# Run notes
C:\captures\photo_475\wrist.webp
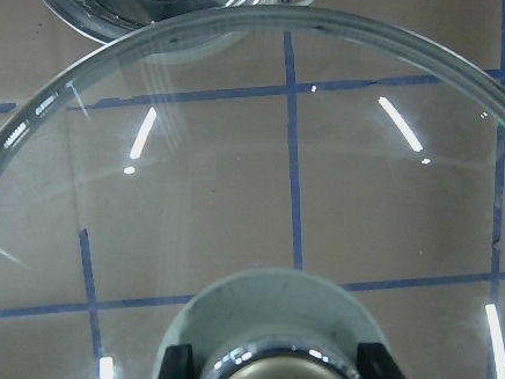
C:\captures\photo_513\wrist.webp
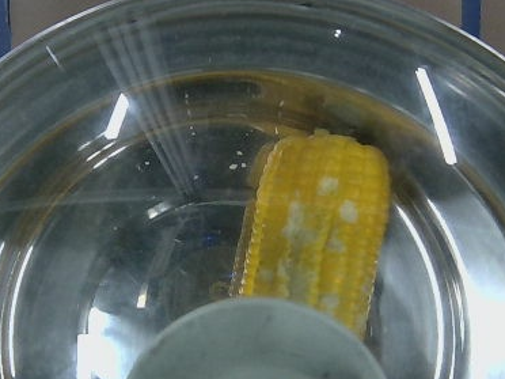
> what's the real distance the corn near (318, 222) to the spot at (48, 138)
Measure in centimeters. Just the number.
9.8
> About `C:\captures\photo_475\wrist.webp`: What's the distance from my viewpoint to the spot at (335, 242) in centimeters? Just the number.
62.6
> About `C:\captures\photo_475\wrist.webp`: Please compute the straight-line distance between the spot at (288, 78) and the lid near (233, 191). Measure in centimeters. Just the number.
13.9
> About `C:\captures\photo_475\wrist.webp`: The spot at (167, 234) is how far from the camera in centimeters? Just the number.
56.4
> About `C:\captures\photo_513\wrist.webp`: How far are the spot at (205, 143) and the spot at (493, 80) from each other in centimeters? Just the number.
11.1
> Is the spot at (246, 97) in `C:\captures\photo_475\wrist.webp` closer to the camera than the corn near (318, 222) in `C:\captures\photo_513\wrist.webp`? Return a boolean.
False
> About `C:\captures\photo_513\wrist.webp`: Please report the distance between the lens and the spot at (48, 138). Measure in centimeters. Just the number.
20.6
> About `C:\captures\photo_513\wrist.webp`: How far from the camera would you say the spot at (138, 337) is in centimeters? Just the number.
28.3
